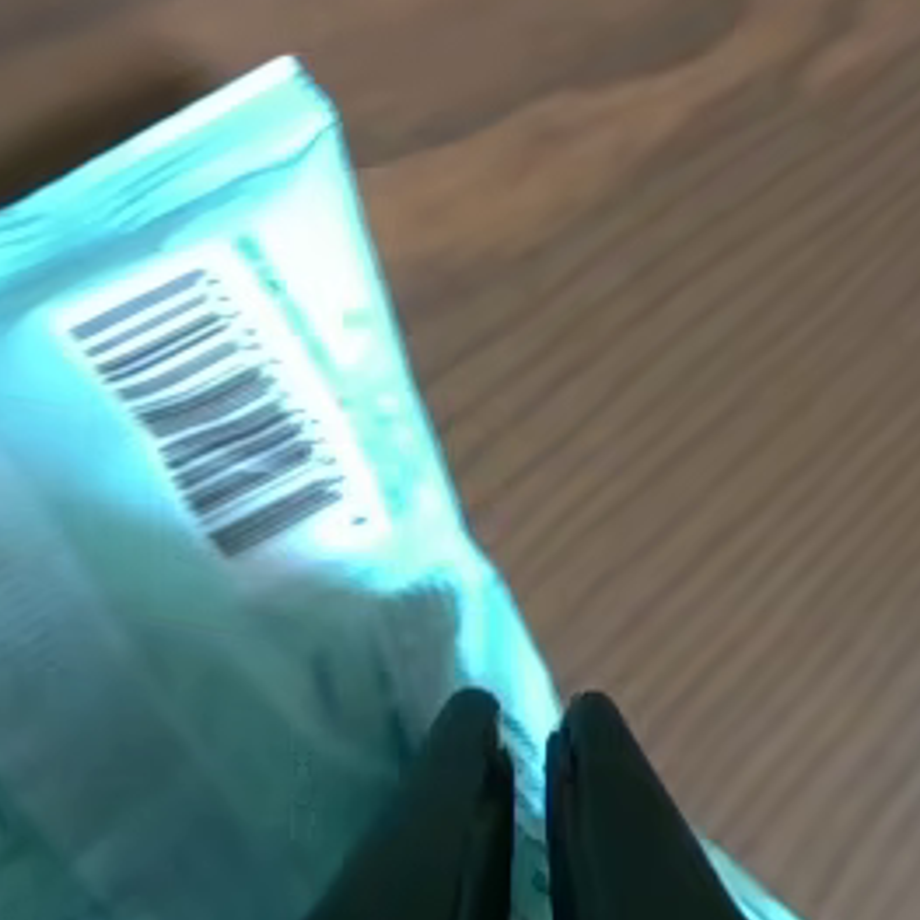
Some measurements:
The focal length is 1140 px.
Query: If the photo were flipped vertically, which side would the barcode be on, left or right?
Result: left
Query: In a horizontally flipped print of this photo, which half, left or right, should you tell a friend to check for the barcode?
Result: right
